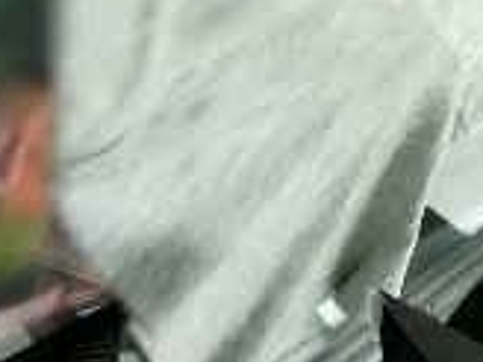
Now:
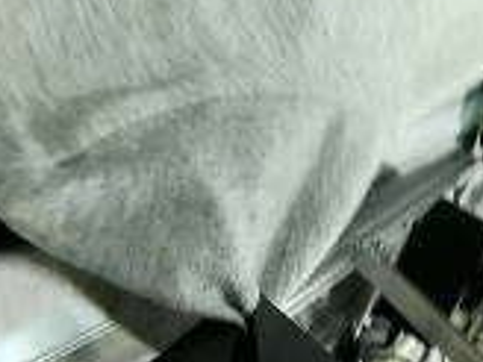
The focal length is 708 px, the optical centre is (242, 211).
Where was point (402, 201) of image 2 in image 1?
[461, 263]
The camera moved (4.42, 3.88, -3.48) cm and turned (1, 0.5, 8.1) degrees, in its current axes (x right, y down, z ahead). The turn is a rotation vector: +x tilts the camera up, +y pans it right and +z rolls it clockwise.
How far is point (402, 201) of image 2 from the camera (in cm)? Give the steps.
Match in image 1: (461, 263)
Lens distortion: small
Without the rotation = (461, 263) rotated by (-1, -0.5, -8.1) degrees = (460, 244)
Shift in x = 460 - 402 = 58 px
Pixels from centre = 460 - 242 = 218 px
Depth = (focal length * move right - pixels from centre * move ahead) / shift = (708 * 4.42 - 218 * (-3.48)) / 58 = (3129.36 - (-758.64)) / 58 = 3888 / 58 = 67.0 cm
